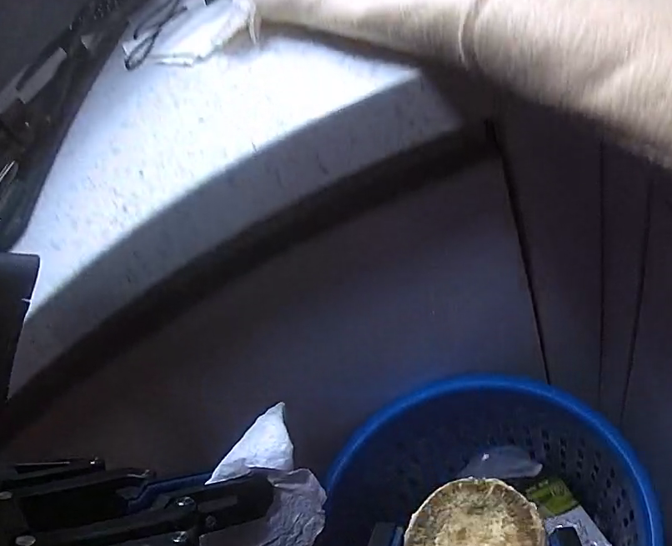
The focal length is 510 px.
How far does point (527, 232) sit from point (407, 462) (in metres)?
0.239

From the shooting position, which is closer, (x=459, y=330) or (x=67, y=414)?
(x=67, y=414)

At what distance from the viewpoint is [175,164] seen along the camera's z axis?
215 mm

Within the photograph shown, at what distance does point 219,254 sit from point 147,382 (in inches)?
4.30

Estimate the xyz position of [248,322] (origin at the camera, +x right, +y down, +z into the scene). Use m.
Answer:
(-0.049, 0.026, 0.288)

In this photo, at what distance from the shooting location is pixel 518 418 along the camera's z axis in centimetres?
38.5

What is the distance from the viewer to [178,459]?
14.39 inches

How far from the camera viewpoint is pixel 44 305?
0.708ft

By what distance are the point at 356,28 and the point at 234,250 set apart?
11.6 cm

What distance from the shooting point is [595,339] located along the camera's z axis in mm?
387

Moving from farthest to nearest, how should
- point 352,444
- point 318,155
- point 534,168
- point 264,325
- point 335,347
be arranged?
point 352,444 > point 335,347 > point 264,325 > point 534,168 > point 318,155

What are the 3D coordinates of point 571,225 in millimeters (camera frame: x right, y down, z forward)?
(134, -32, 281)

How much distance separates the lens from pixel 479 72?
14.4cm

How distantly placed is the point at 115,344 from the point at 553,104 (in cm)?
24.3

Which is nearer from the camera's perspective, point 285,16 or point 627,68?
point 627,68

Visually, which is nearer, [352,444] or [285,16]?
[285,16]

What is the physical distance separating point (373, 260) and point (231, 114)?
110 mm

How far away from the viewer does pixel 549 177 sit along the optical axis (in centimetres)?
25.2

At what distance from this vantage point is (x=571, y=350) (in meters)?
0.392

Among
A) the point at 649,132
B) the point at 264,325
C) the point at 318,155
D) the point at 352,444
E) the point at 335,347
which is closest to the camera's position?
the point at 649,132

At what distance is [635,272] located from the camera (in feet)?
0.844

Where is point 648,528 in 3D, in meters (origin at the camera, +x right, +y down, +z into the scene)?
(0.189, 0.152, 0.245)

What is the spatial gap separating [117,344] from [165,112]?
125 millimetres
